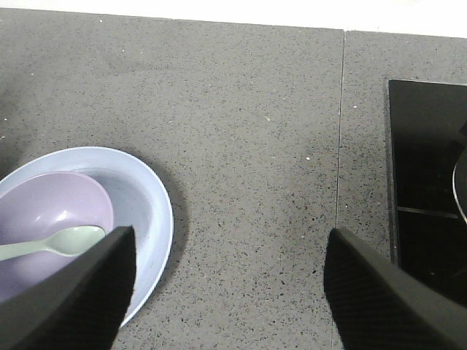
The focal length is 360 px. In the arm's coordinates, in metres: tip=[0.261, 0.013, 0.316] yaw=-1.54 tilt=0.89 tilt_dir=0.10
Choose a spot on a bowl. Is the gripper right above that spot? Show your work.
Bowl: at (51, 202)
Going straight down, the gripper lands at: (251, 331)
Error right in the picture ≈ -0.219 m
Error up in the picture ≈ 0.132 m
Picture right, in the arm's axes = (cos(yaw), sin(yaw)) = (cos(-1.54), sin(-1.54)) = (0.031, -1.000)
Picture up, in the arm's axes = (-sin(yaw), cos(yaw)) = (1.000, 0.031)
Move = error right * picture right + error up * picture up = -0.219 * (0.031, -1.000) + 0.132 * (1.000, 0.031) = (0.125, 0.223) m
Target = tip + move = (0.261, 0.013) + (0.125, 0.223) = (0.386, 0.236) m
Length of the move = sqrt(0.125^2 + 0.223^2) = 0.256 m
Lined up (within 0.02 m)? 0.256 >= 0.02, so no
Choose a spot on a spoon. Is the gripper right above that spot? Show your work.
Spoon: at (71, 240)
Going straight down, the gripper lands at: (251, 331)
Error right in the picture ≈ -0.183 m
Error up in the picture ≈ 0.086 m
Picture right, in the arm's axes = (cos(yaw), sin(yaw)) = (cos(-1.54), sin(-1.54)) = (0.031, -1.000)
Picture up, in the arm's axes = (-sin(yaw), cos(yaw)) = (1.000, 0.031)
Move = error right * picture right + error up * picture up = -0.183 * (0.031, -1.000) + 0.086 * (1.000, 0.031) = (0.080, 0.186) m
Target = tip + move = (0.261, 0.013) + (0.080, 0.186) = (0.341, 0.199) m
Length of the move = sqrt(0.080^2 + 0.186^2) = 0.202 m
Lined up (within 0.02 m)? 0.202 >= 0.02, so no
